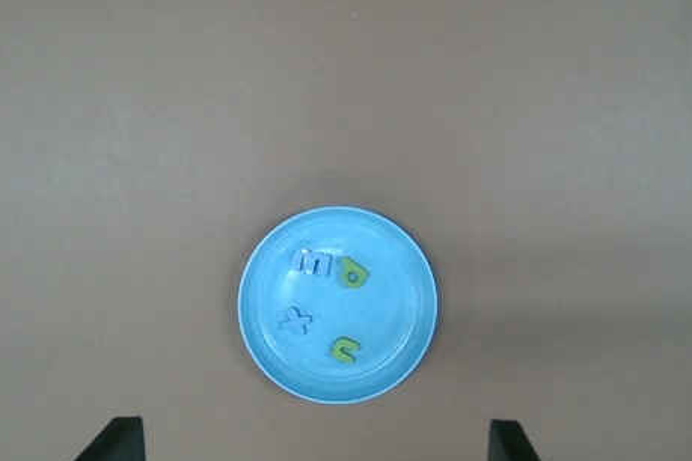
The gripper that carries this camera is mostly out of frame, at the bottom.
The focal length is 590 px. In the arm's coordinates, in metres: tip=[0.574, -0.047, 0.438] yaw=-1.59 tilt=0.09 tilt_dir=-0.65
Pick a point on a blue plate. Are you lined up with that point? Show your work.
Blue plate: pixel (336, 294)
Where the gripper would land: (321, 287)
Offset right in the picture ≈ 0.016 m
Offset up in the picture ≈ -0.008 m
Picture right, in the arm's axes = (cos(yaw), sin(yaw)) = (cos(-1.59), sin(-1.59)) = (-0.019, -1.000)
Picture up, in the arm's axes = (-sin(yaw), cos(yaw)) = (1.000, -0.019)
Move = offset right · picture right + offset up · picture up = 0.016 · (-0.019, -1.000) + (-0.008) · (1.000, -0.019) = (-0.008, -0.016) m
Target = tip + move = (0.574, -0.047) + (-0.008, -0.016) = (0.566, -0.063) m
Distance to move = √((-0.008)² + (-0.016)²) = 0.018 m
Lined up (within 0.02 m)? 0.018 < 0.02, so yes
